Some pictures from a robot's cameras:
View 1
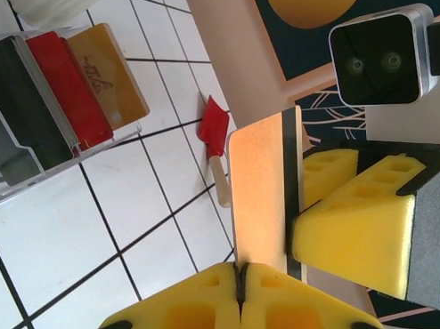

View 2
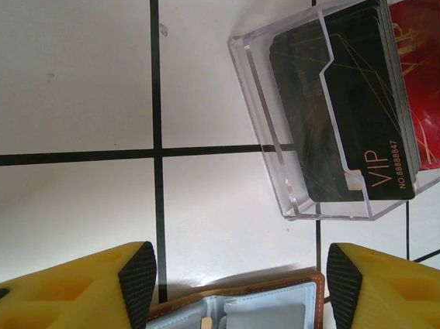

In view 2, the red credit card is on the right.
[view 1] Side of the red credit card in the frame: left.
